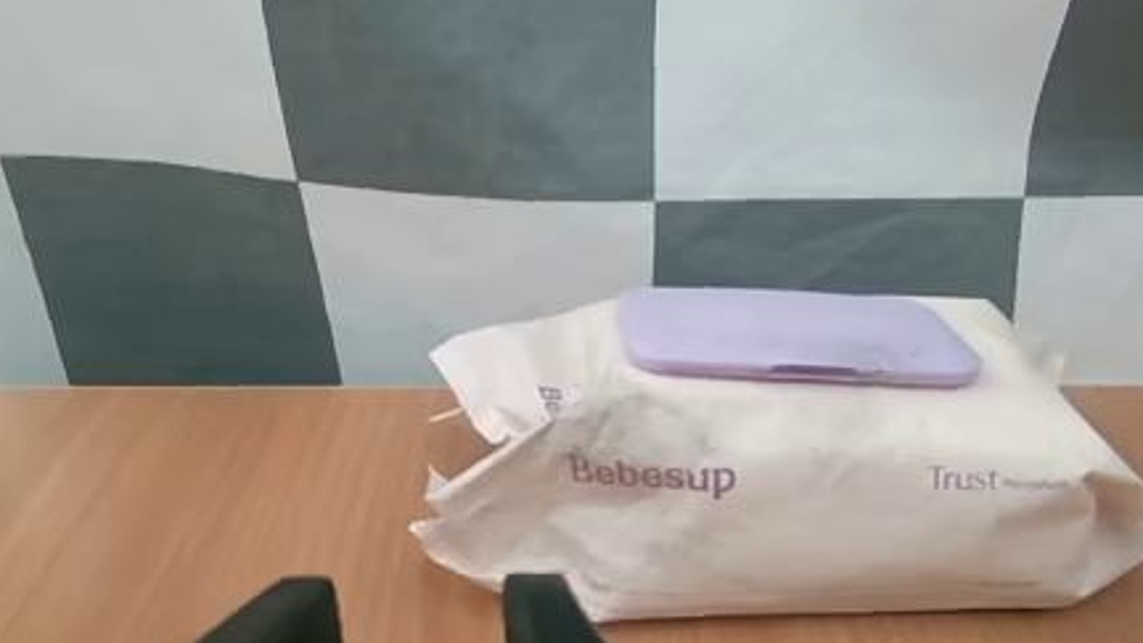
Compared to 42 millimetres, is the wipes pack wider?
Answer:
yes
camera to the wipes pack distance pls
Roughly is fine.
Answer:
297 millimetres
